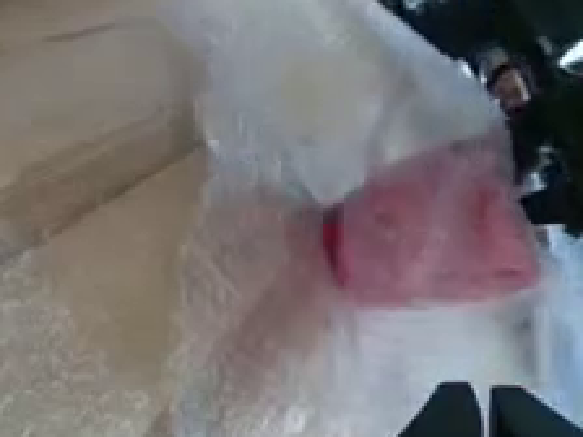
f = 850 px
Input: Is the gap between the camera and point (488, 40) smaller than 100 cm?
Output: Yes.
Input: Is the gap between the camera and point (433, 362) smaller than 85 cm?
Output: Yes.
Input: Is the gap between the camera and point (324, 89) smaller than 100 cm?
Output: Yes.
